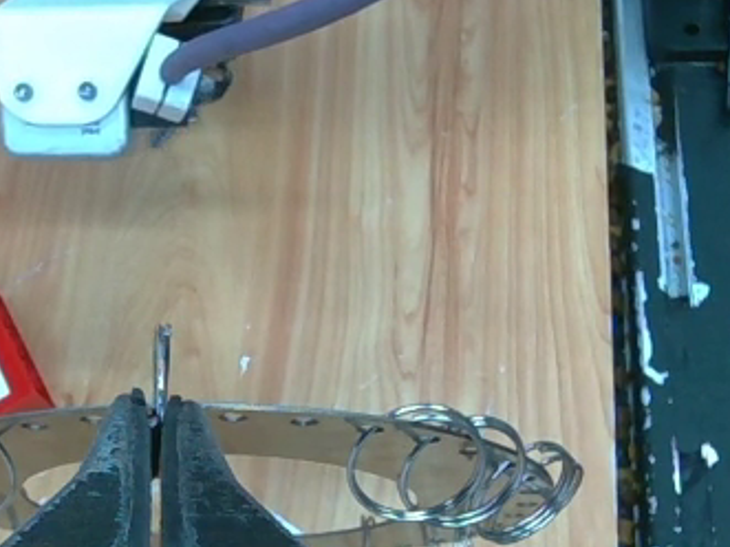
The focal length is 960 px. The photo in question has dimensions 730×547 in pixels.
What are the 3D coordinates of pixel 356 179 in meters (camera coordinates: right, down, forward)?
(-0.006, -0.039, 0.413)

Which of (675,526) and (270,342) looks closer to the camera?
(675,526)

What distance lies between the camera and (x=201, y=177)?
1.362 feet

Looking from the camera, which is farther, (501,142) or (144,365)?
(501,142)

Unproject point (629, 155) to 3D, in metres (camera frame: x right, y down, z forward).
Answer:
(0.104, -0.047, 0.418)

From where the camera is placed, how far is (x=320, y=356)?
0.38 meters

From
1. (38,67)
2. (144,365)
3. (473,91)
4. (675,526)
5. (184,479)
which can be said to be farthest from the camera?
(473,91)

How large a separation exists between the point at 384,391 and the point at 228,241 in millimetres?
92

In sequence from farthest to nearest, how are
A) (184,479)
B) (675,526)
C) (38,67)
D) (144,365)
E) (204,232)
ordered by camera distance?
(204,232), (144,365), (675,526), (38,67), (184,479)

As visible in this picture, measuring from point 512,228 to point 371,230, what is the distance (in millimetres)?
56

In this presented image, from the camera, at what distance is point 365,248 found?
15.75 inches

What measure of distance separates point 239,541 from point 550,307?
1.014ft

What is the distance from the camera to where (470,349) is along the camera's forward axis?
38.1 cm

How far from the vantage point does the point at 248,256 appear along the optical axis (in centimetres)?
39.8

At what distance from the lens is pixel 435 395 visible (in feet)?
1.23

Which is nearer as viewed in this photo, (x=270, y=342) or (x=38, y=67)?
(x=38, y=67)

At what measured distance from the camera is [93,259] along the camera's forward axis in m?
0.40

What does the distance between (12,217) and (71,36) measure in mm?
159

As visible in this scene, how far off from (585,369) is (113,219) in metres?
0.20

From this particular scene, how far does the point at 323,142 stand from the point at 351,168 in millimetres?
18

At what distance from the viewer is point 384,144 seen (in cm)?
42.1

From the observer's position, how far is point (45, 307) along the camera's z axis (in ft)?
1.27

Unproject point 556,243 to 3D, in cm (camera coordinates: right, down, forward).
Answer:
(7.3, -1.1, 40.0)
